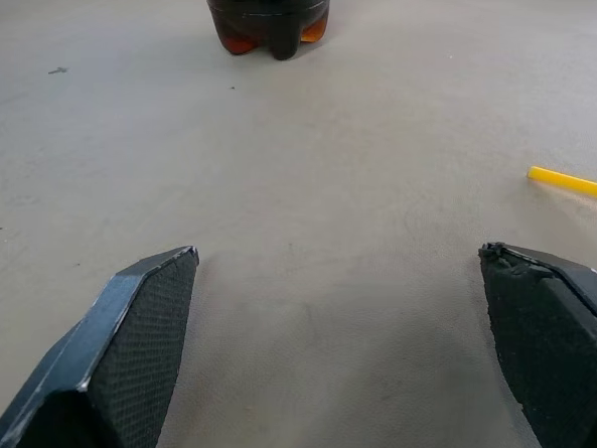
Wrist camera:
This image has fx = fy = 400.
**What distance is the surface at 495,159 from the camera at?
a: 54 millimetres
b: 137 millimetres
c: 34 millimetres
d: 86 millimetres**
b

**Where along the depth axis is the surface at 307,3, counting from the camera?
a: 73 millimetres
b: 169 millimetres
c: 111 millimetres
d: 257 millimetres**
b

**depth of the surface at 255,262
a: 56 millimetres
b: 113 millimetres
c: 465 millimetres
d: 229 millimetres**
b

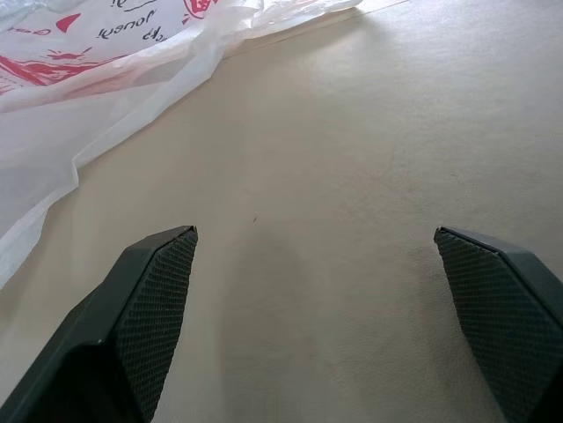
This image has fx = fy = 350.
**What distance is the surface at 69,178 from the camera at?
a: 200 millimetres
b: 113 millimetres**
a

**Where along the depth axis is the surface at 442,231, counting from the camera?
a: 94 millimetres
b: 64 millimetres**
a

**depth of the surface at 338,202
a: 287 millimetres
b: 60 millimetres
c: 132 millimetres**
c

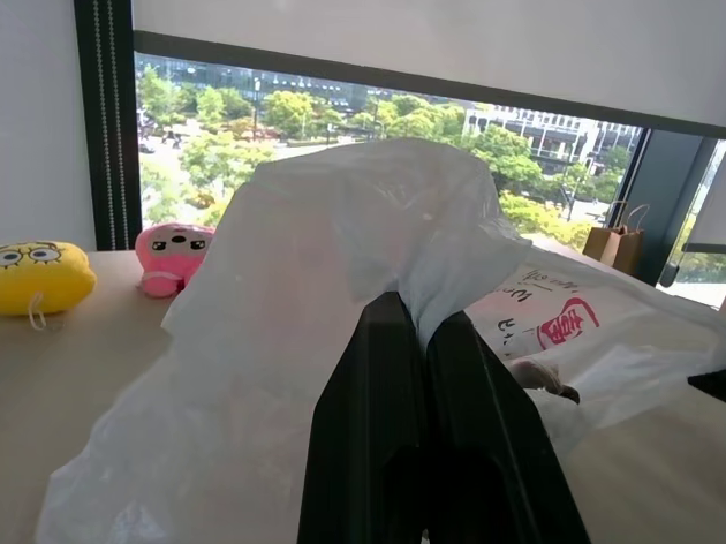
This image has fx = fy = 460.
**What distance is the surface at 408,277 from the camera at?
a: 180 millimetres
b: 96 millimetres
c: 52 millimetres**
b

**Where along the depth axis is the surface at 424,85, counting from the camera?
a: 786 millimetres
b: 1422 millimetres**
a

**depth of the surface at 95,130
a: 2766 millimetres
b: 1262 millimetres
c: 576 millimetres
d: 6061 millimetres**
c

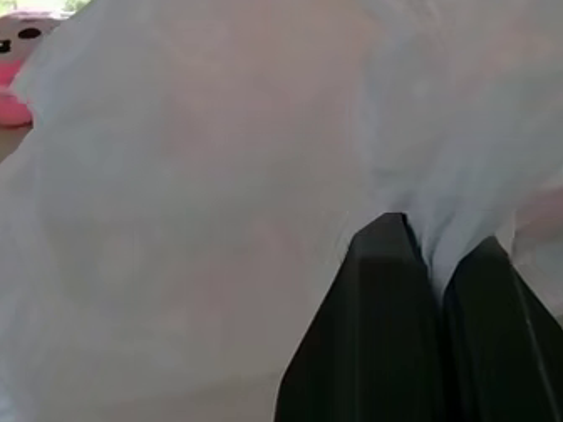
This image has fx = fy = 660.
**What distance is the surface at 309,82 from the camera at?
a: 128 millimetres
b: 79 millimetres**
a

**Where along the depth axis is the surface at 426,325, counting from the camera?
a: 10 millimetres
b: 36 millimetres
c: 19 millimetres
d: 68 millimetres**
d

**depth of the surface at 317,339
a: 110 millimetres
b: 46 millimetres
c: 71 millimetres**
c

